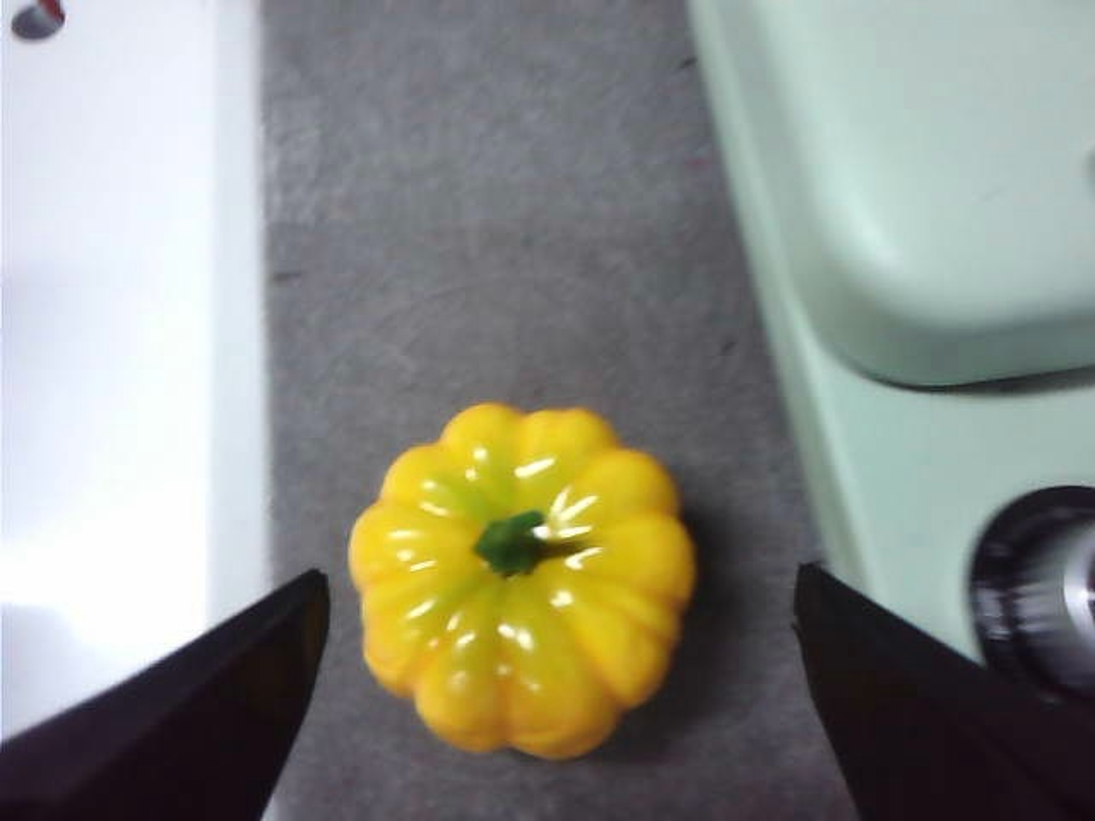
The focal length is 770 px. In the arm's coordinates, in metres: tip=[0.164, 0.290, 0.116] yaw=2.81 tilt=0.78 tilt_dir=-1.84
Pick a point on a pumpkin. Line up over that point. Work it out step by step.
Pumpkin: at (522, 573)
Spot straight below the gripper: (575, 625)
Error right in the image ≈ -0.011 m
Error up in the image ≈ 0.011 m
Image right, in the arm's axes = (cos(yaw), sin(yaw)) = (cos(2.81), sin(2.81)) = (-0.946, 0.326)
Image up, in the arm's axes = (-sin(yaw), cos(yaw)) = (-0.326, -0.946)
Move = error right × image right + error up × image up = -0.011 × (-0.946, 0.326) + 0.011 × (-0.326, -0.946) = (0.007, -0.014) m
Target = tip + move = (0.164, 0.290) + (0.007, -0.014) = (0.171, 0.276) m
Length of the move = √(0.007² + (-0.014)²) = 0.016 m
Lined up to begin with (within 0.02 m)? 0.016 < 0.02, so yes
